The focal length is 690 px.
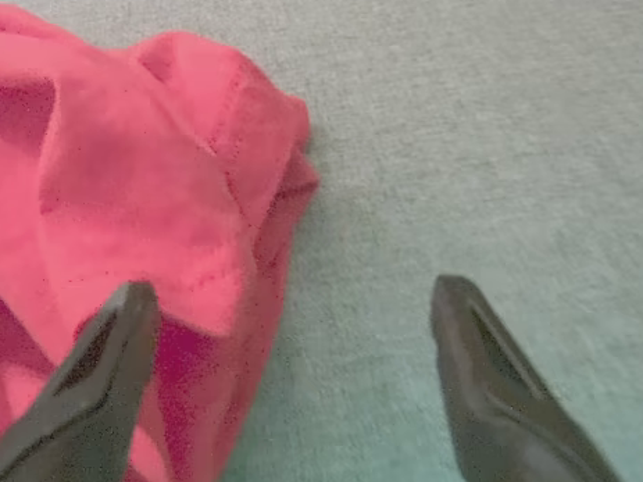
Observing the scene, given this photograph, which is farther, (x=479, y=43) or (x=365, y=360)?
(x=479, y=43)

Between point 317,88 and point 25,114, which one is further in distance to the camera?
point 317,88

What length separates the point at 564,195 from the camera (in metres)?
0.178

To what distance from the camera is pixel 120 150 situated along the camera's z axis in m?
0.128

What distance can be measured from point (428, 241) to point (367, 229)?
16mm

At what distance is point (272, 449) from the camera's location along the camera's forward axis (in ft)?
0.476

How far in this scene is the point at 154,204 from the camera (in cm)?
12.7

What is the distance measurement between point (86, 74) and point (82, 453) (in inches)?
3.20

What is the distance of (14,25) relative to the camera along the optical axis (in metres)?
0.166

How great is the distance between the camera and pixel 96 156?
127mm

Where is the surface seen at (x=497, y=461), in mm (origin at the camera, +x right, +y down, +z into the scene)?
(21, 27, 83)

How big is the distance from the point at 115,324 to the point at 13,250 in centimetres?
6.2

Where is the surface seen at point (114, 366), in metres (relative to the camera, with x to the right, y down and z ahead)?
(-0.027, 0.016, 0.087)

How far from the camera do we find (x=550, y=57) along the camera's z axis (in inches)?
8.42

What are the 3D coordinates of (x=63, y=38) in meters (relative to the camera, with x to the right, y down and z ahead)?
(-0.059, -0.046, 0.154)

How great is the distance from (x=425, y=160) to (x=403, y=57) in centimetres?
4.7

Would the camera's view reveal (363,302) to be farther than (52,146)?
Yes

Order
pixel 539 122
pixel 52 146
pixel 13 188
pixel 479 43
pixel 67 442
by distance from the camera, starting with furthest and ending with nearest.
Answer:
pixel 479 43
pixel 539 122
pixel 13 188
pixel 52 146
pixel 67 442

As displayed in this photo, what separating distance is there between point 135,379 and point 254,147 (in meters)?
0.074

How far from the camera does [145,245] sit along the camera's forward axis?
126 millimetres

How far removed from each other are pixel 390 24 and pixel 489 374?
170 mm

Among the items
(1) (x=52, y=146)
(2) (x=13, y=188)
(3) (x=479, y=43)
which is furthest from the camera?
(3) (x=479, y=43)

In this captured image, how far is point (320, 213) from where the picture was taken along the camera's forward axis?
0.182m
